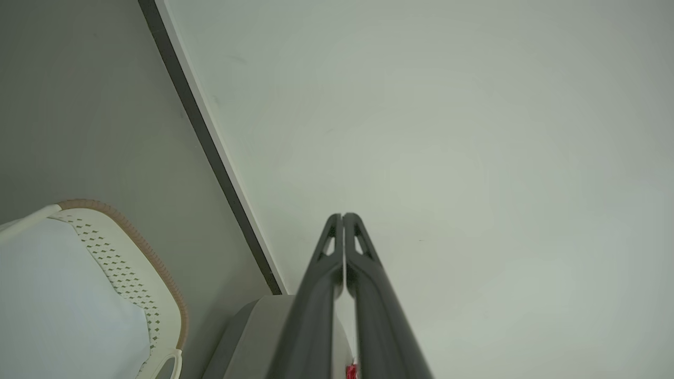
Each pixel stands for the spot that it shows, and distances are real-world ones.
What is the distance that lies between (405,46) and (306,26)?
227mm

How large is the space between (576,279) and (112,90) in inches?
56.39

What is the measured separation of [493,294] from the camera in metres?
0.943

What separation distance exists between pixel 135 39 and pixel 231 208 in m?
0.502

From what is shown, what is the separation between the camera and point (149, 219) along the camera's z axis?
55.6cm

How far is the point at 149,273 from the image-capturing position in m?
0.403

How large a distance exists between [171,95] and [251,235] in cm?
48.3

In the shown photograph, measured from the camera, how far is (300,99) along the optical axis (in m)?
0.655

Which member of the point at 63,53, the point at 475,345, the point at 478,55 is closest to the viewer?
the point at 63,53

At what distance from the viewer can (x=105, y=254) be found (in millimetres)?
382

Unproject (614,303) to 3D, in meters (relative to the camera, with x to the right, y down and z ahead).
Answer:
(1.031, 0.388, 0.909)

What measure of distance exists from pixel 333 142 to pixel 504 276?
2.483ft

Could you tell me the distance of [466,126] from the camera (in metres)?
0.654

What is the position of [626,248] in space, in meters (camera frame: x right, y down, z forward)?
(0.925, 0.156, 0.781)

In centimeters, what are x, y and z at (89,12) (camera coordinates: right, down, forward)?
(-48.2, -36.4, 45.7)

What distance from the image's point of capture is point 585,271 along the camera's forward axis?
0.845m

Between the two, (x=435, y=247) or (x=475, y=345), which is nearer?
(x=435, y=247)

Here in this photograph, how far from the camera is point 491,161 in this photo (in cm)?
69.4

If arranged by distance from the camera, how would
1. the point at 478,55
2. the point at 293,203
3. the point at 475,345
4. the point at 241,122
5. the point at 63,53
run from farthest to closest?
the point at 475,345 > the point at 293,203 > the point at 241,122 > the point at 478,55 > the point at 63,53

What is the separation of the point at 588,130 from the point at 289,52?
77.1cm

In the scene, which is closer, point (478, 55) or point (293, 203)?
point (478, 55)

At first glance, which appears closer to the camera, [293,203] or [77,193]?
[77,193]

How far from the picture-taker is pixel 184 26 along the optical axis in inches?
23.29
